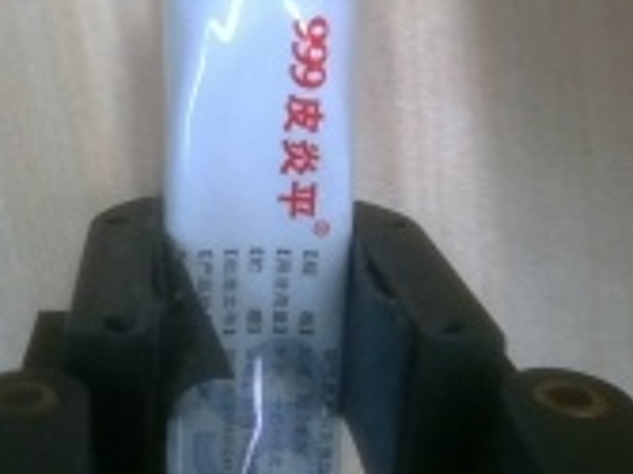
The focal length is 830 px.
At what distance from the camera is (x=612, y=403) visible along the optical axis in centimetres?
7.1

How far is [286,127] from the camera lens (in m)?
0.08

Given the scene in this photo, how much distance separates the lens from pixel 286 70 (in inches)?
2.99

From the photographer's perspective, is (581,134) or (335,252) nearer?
(335,252)

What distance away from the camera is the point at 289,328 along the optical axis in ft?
0.27

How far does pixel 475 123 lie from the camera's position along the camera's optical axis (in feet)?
0.40

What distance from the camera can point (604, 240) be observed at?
129mm

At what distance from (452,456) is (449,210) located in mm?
55

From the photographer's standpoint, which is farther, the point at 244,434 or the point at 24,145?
the point at 24,145

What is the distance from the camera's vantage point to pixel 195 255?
0.08 metres

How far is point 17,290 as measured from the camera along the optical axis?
11.3cm

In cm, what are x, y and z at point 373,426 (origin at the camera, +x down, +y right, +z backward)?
(1.8, 0.5, -8.0)

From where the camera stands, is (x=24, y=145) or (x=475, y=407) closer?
(x=475, y=407)

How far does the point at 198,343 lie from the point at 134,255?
0.01 metres

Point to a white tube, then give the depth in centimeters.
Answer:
(259, 96), 7.6 centimeters

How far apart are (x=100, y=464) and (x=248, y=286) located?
0.070 feet

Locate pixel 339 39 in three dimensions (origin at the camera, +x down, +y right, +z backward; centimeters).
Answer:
(-1.8, 0.2, -7.7)

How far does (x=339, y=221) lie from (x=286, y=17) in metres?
0.02
